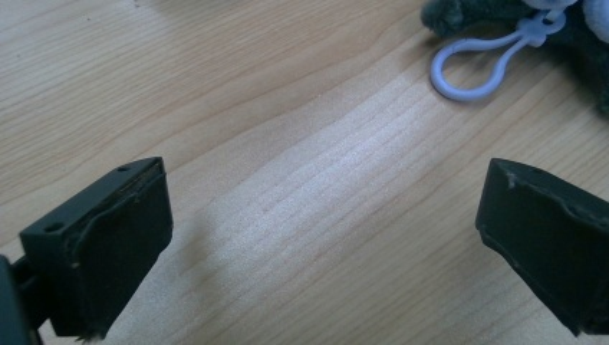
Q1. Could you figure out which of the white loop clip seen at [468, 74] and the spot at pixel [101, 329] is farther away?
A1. The white loop clip seen at [468, 74] is the farther one.

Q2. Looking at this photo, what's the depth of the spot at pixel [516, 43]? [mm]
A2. 134 millimetres.

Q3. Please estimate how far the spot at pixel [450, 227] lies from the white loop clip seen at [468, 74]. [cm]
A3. About 7.3 centimetres.

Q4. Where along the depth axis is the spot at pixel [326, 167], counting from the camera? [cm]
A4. Roughly 11.9 centimetres.

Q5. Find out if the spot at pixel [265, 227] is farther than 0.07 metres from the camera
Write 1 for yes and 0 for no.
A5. 1

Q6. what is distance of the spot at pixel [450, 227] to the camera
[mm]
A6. 111 millimetres.

